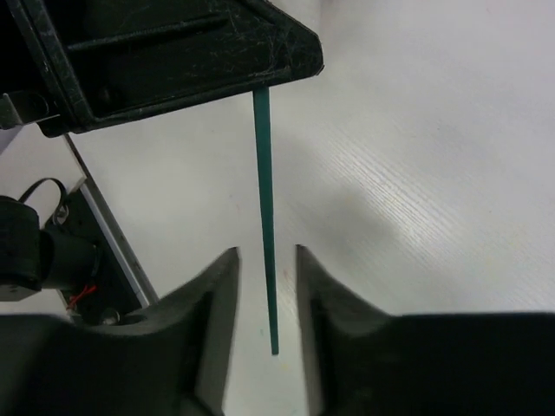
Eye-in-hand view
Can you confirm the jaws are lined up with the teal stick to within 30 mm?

no

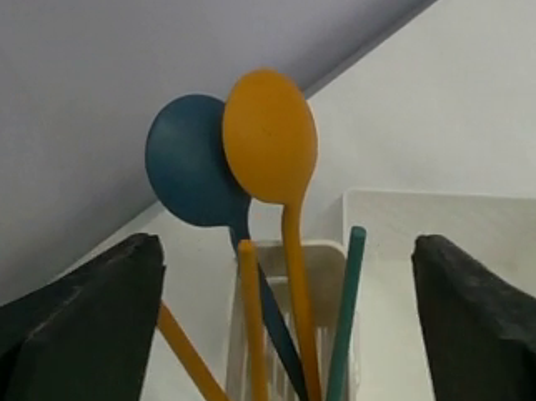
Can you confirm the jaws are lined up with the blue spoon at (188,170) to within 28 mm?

no

